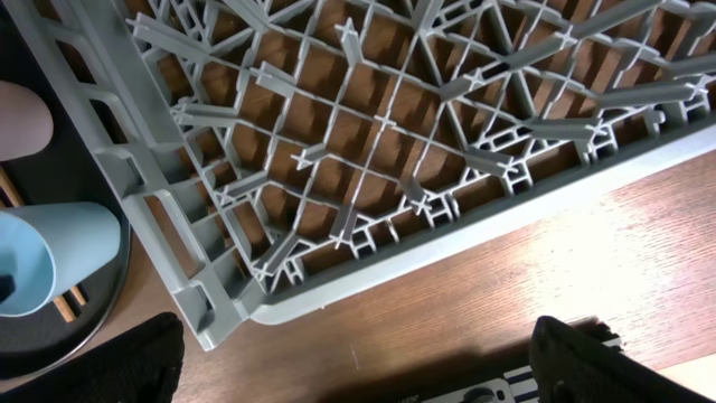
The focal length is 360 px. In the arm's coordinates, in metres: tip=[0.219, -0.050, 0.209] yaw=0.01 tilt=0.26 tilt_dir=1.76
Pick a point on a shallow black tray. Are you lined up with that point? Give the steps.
Shallow black tray: pixel (56, 177)
Going straight down, the gripper lands at: (368, 196)
Offset right in the picture ≈ -0.281 m
Offset up in the picture ≈ 0.015 m
Picture right, in the arm's axes = (cos(yaw), sin(yaw)) = (cos(0.01), sin(0.01)) = (1.000, 0.010)
Picture up, in the arm's axes = (-sin(yaw), cos(yaw)) = (-0.010, 1.000)
Move = offset right × picture right + offset up × picture up = -0.281 × (1.000, 0.010) + 0.015 × (-0.010, 1.000) = (-0.281, 0.012) m
Target = tip + move = (0.219, -0.050) + (-0.281, 0.012) = (-0.062, -0.038) m
Distance to move = √((-0.281)² + 0.012²) = 0.281 m
Lined up (within 0.02 m)? 0.281 ≥ 0.02, so no
